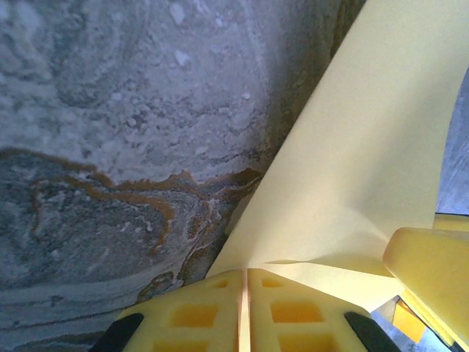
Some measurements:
[request] Which way should the end effector shift to line up with the sheet near (366, 147), left or right? Tell me briefly.
[reply] With respect to the fingers, the sheet near (366, 147) is located on the right.
[request] How far does the sheet near (366, 147) lie from the point of view of this shot? Tell me briefly.
[reply] The camera sees the sheet near (366, 147) at a depth of 4.1 inches.
